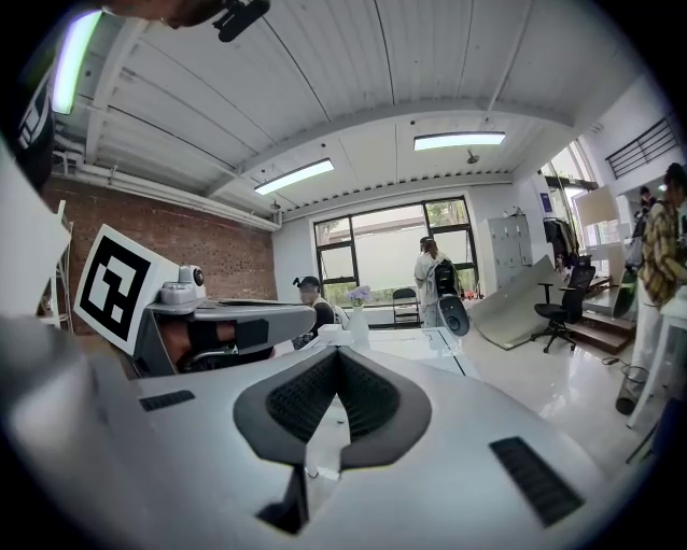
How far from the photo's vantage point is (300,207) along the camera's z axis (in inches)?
140.83

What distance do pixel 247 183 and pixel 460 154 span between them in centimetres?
357.1

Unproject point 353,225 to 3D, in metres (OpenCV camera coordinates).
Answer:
(0.239, -1.151, 3.667)

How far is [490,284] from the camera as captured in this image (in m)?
2.39

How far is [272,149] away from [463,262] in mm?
3939

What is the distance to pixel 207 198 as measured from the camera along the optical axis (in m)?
2.04

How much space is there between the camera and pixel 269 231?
12.728 ft

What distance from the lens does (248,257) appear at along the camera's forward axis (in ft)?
10.39

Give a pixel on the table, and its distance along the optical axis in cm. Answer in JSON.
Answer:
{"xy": [424, 346], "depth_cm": 72.0}

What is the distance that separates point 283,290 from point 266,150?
9.980 feet

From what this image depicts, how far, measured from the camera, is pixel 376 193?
10.109ft

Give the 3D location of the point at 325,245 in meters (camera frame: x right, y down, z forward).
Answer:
(-0.428, -0.700, 3.847)

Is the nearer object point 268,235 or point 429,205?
point 429,205

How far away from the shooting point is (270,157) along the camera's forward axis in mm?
1608

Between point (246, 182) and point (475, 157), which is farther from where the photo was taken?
point (246, 182)

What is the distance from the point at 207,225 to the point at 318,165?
2209 millimetres

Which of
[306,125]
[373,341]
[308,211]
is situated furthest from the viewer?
[308,211]

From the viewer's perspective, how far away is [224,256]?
2611 millimetres
